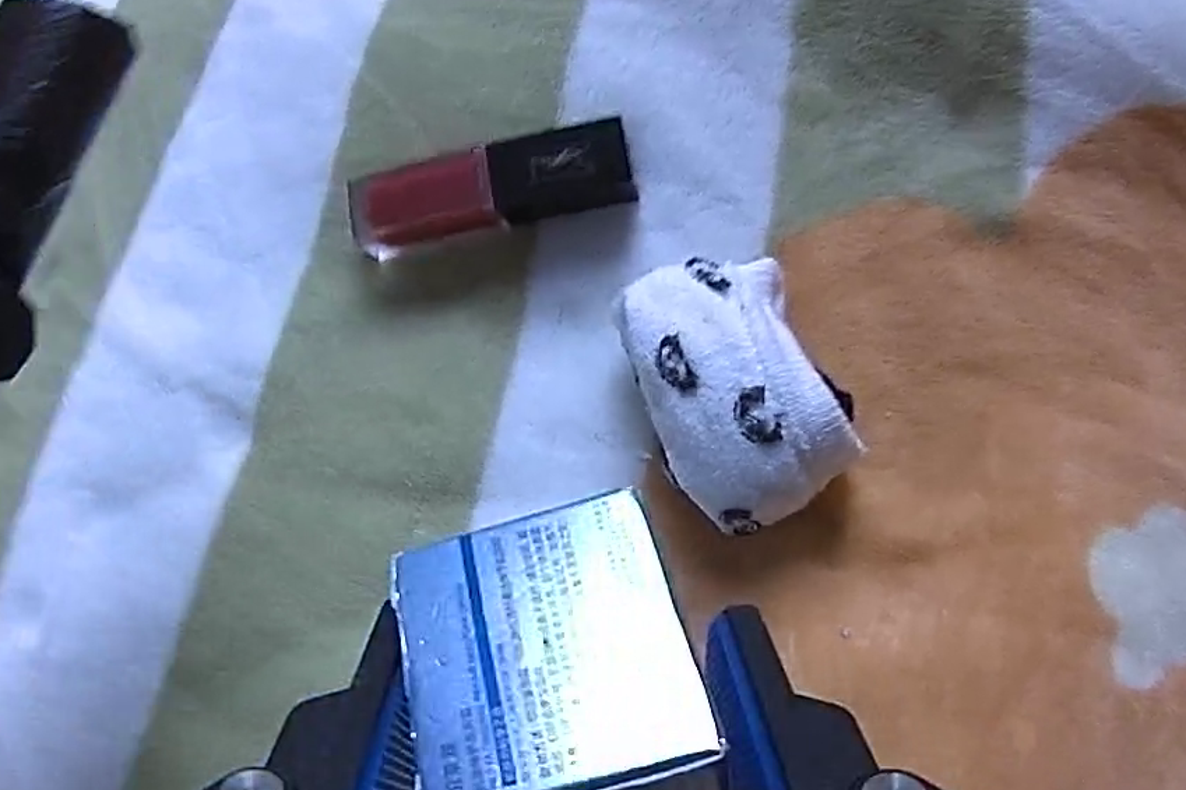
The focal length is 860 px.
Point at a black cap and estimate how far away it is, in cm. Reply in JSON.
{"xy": [573, 172], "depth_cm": 22.8}
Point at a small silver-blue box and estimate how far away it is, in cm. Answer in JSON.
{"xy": [555, 690], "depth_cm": 9.1}
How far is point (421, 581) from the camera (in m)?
0.102
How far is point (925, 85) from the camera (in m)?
0.223
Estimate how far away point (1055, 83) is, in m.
0.206
